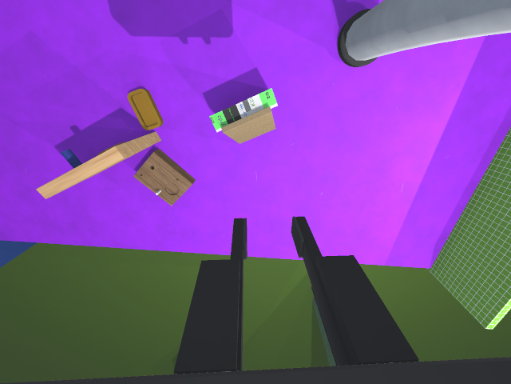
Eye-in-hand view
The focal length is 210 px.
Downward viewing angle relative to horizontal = 65°
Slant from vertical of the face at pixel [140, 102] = 90°
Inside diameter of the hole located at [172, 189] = 3 centimeters
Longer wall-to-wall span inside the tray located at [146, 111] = 7 centimeters
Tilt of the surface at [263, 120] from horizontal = 68°
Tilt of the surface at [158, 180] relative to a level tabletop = 0°
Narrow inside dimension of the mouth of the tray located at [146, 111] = 3 centimeters
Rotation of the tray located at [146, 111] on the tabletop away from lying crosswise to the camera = 72°
